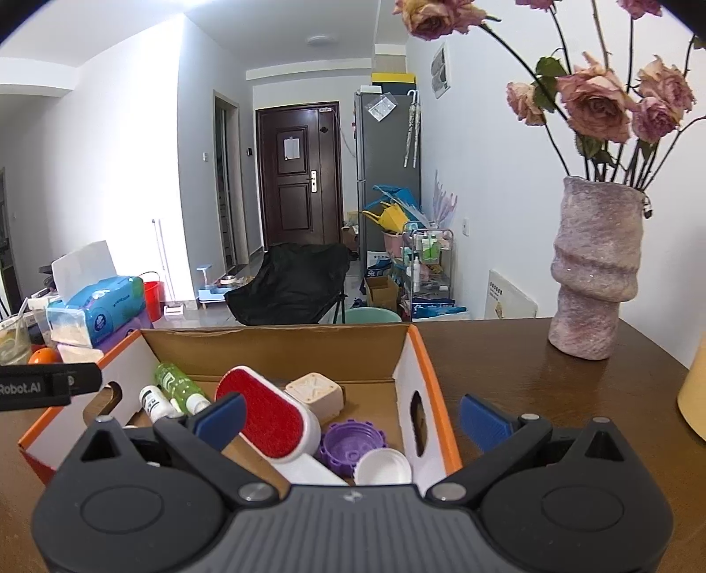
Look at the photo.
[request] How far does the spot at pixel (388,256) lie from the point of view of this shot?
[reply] 2.72 m
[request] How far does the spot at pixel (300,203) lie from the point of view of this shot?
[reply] 4.38 m
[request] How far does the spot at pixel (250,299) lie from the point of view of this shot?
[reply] 1.55 m
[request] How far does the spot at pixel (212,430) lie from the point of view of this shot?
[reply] 0.10 m
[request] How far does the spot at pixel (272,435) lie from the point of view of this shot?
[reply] 0.24 m
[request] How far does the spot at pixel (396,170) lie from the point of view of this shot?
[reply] 2.66 m
